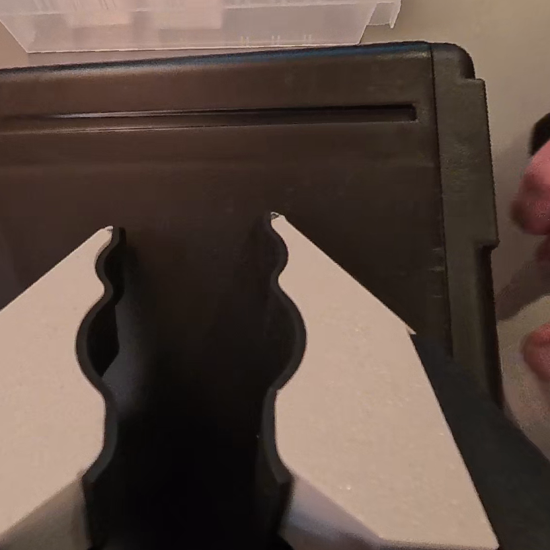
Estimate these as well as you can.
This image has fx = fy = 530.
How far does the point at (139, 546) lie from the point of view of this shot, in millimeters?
131 mm.
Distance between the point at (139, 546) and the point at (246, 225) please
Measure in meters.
0.091 m.
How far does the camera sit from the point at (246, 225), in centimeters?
15.4 cm.
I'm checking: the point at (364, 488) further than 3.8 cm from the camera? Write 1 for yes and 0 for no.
1
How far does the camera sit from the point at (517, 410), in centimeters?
24.6 cm.
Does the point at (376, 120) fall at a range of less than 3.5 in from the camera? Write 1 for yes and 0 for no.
0
